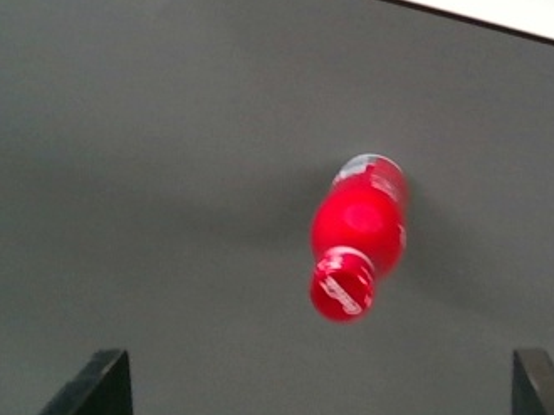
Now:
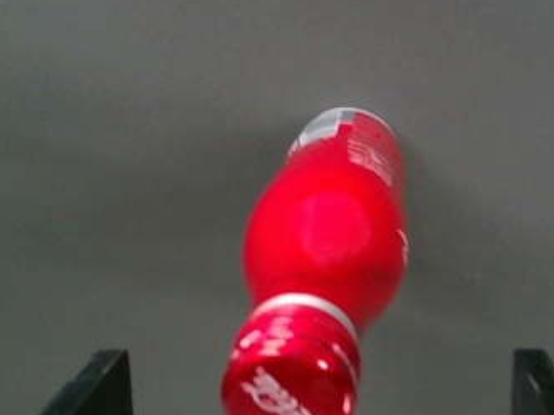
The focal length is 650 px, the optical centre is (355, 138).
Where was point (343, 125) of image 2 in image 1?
[368, 165]
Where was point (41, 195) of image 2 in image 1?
[165, 209]
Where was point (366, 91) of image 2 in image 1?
[384, 144]
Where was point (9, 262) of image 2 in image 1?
[140, 255]
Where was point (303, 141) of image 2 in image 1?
[342, 175]
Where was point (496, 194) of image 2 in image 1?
[469, 213]
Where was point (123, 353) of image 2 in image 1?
on the gripper
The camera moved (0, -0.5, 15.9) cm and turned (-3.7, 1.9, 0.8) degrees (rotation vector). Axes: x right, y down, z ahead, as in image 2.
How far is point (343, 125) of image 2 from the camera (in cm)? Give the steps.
In image 1: (368, 165)
Lens distortion: small
Corrected for the turn = (368, 165) rotated by (3.7, -1.9, -0.8) degrees = (347, 123)
Parallax in x = 347 − 343 = 4 px, too small to triangulate
Depth ≈ 27.7 cm
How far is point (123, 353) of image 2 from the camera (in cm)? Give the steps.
In image 1: it moves with the camera, so can't triangulate
Depth ≈ 14.0 cm
